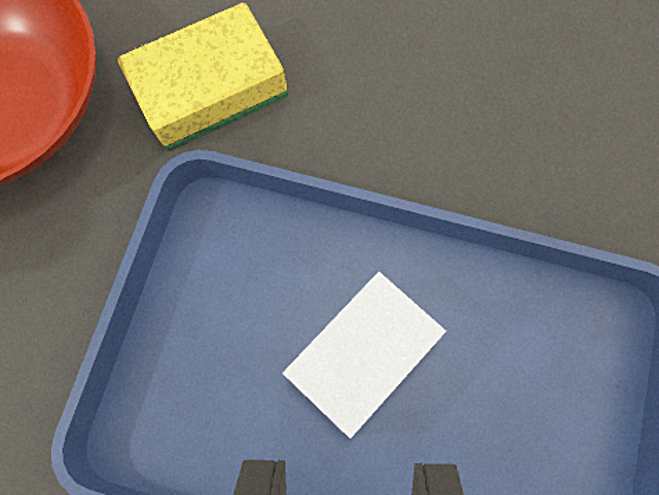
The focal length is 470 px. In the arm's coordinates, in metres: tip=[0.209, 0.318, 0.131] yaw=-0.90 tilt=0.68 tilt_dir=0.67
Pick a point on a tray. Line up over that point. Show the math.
Tray: pixel (490, 400)
Spot straight below the gripper: (350, 433)
Offset right in the picture ~ 0.081 m
Offset up in the picture ~ 0.019 m
Picture right, in the arm's axes = (cos(yaw), sin(yaw)) = (cos(-0.90), sin(-0.90)) = (0.622, -0.783)
Picture up, in the arm's axes = (-sin(yaw), cos(yaw)) = (0.783, 0.622)
Move = offset right * picture right + offset up * picture up = 0.081 * (0.622, -0.783) + 0.019 * (0.783, 0.622) = (0.065, -0.052) m
New position = tip + move = (0.209, 0.318) + (0.065, -0.052) = (0.274, 0.266) m
Length of the move = sqrt(0.065**2 + (-0.052)**2) = 0.083 m
Lined up already (within 0.02 m)? 0.083 >= 0.02, so no
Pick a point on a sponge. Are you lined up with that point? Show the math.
Sponge: pixel (205, 76)
Spot straight below the gripper: (350, 433)
Offset right in the picture ~ -0.093 m
Offset up in the picture ~ 0.211 m
Picture right, in the arm's axes = (cos(yaw), sin(yaw)) = (cos(-0.90), sin(-0.90)) = (0.622, -0.783)
Picture up, in the arm's axes = (-sin(yaw), cos(yaw)) = (0.783, 0.622)
Move = offset right * picture right + offset up * picture up = -0.093 * (0.622, -0.783) + 0.211 * (0.783, 0.622) = (0.107, 0.204) m
New position = tip + move = (0.209, 0.318) + (0.107, 0.204) = (0.316, 0.522) m
Length of the move = sqrt(0.107**2 + 0.204**2) = 0.230 m
Lined up (within 0.02 m)? 0.230 >= 0.02, so no
